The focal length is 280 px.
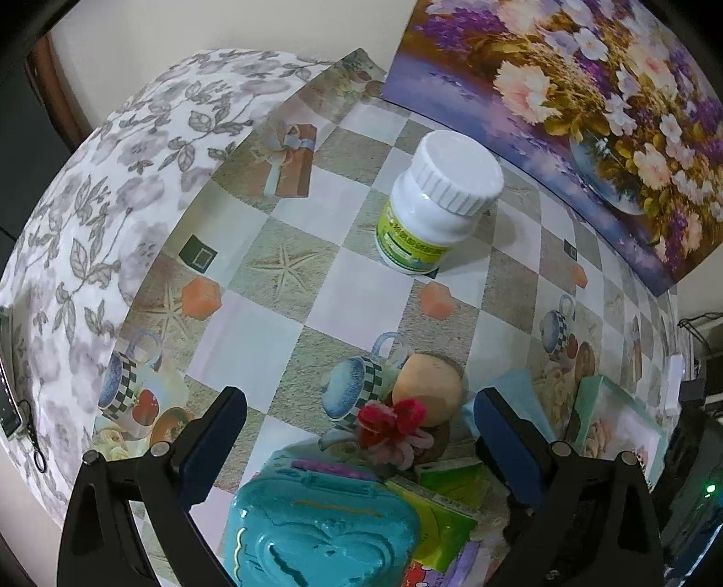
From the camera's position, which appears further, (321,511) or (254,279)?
(254,279)

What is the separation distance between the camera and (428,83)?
0.255 meters

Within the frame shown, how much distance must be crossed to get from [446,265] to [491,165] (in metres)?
0.106

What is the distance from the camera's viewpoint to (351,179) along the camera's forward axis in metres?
0.237

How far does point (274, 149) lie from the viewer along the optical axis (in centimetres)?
22.0

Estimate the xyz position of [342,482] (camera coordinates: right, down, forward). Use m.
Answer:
(-0.007, 0.076, 0.094)

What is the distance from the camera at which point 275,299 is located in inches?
7.51

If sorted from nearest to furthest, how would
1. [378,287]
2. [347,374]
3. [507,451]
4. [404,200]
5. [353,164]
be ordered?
[507,451]
[404,200]
[347,374]
[378,287]
[353,164]

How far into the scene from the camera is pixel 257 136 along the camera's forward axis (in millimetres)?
208

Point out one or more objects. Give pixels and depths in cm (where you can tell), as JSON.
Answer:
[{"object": "checkered tablecloth", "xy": [277, 326], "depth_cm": 18.6}, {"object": "floral painting", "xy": [589, 88]}, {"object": "white pill bottle", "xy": [433, 203], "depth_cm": 14.0}, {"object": "red yarn tuft", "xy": [392, 418], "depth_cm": 15.5}, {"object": "teal plastic case", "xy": [323, 532], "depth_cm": 7.7}]

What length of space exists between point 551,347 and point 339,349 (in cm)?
20.2

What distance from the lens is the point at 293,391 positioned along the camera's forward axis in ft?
0.574

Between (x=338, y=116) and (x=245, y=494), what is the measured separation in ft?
1.071

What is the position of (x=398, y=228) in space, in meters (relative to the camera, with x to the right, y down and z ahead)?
(0.023, -0.040, 0.170)

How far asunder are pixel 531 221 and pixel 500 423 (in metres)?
0.263

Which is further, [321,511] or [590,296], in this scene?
[590,296]

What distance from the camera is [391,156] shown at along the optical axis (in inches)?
10.13

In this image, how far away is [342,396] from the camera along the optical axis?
180mm
